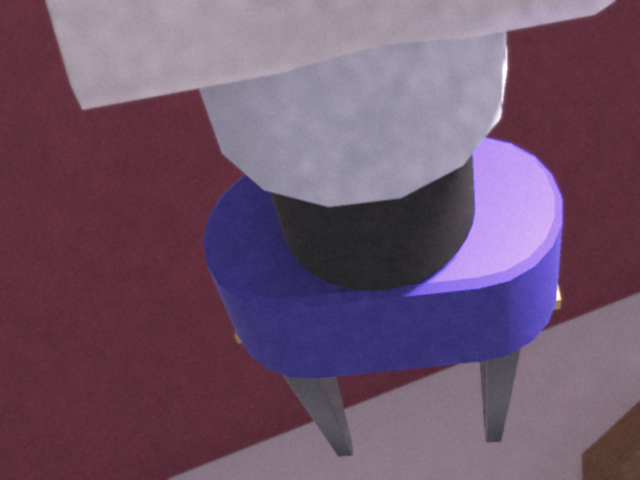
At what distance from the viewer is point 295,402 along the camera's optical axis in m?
2.582

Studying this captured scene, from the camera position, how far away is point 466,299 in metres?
0.255

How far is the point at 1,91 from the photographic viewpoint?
202.2 centimetres

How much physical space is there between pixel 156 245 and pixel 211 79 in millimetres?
2135

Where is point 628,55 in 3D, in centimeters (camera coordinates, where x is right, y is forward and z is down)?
(83.9, 272.8, -50.2)

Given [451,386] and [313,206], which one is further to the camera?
[451,386]

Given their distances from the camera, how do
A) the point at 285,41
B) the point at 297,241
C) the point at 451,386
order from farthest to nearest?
the point at 451,386 > the point at 297,241 > the point at 285,41

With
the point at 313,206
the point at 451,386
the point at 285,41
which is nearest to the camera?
the point at 285,41

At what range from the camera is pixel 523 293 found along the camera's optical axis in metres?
0.260

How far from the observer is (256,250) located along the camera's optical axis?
26.6 centimetres

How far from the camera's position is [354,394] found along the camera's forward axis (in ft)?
8.728

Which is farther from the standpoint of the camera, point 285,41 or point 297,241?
point 297,241

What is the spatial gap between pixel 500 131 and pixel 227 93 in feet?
8.140

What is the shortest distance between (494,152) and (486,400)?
0.327ft

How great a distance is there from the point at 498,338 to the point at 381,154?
0.096 metres

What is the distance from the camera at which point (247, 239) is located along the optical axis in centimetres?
26.9

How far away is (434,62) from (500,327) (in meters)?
0.106

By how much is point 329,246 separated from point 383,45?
0.243 feet

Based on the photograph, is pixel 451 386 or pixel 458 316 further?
pixel 451 386

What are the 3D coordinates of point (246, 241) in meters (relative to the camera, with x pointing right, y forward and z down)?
(-0.020, 0.268, 0.000)

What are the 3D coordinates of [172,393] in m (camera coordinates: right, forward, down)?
(-0.354, 2.411, 0.369)

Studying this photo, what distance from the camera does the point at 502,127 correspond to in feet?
8.567

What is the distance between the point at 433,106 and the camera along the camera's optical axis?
0.191 m
